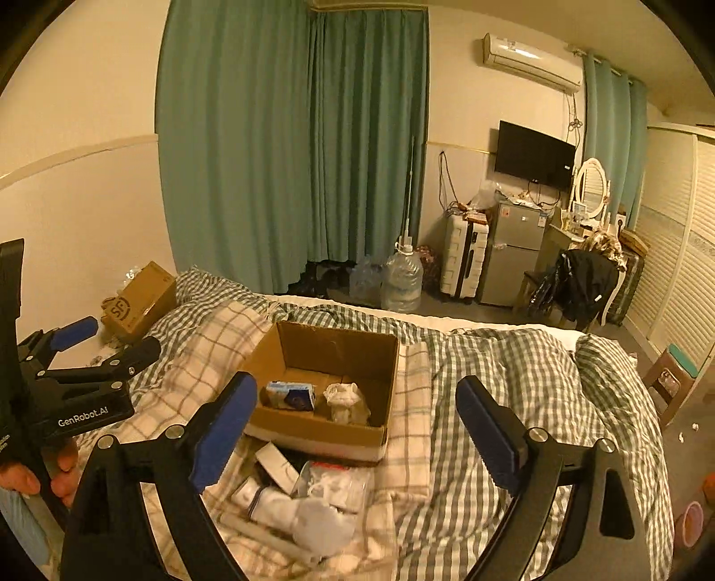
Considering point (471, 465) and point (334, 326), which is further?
point (334, 326)

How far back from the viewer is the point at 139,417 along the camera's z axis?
315mm

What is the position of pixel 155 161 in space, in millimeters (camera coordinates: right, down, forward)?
(-651, -450, 629)

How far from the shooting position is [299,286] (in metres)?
2.12

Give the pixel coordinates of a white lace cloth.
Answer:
(346, 402)

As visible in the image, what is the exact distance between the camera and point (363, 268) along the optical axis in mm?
2028

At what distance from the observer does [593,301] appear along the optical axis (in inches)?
39.03

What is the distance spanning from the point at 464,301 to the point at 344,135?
1.66 metres

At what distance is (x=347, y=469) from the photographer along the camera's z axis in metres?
0.33

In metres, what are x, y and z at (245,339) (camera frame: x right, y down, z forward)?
(-0.229, 0.082, 0.532)

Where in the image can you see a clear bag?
(333,485)

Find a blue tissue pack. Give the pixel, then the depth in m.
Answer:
(289, 396), 0.414 m

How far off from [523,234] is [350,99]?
1726 millimetres

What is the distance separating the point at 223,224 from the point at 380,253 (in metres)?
1.54

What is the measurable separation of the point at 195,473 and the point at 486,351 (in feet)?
1.81

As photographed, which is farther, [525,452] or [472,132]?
[472,132]

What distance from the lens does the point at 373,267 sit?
6.707 feet

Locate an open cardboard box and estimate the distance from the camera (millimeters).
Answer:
(273,349), 465 millimeters

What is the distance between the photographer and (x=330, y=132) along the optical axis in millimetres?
1993

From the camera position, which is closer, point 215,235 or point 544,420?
point 544,420

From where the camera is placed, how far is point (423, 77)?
5.257 ft
